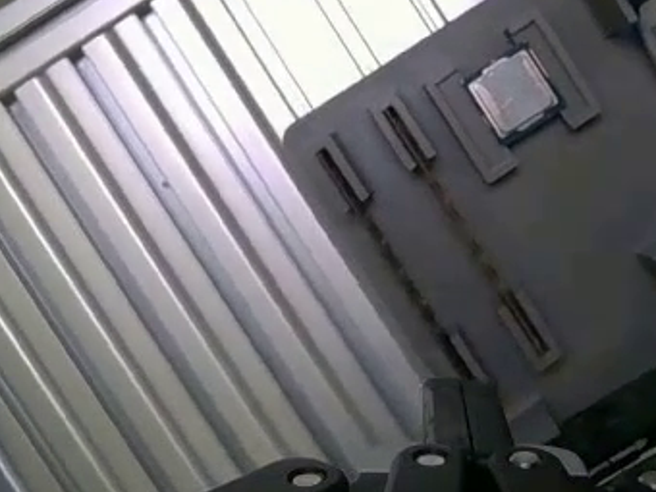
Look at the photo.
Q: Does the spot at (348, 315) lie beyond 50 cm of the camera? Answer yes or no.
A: no
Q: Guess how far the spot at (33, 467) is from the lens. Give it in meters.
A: Roughly 0.405 m from the viewpoint.
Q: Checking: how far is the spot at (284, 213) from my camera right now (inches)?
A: About 14.9 in from the camera.
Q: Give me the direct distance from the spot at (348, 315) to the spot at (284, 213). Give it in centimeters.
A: Somewhere around 5.9 cm.
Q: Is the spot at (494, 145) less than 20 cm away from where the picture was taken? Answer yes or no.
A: no
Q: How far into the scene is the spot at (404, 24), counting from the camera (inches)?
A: Depth: 14.2 in.
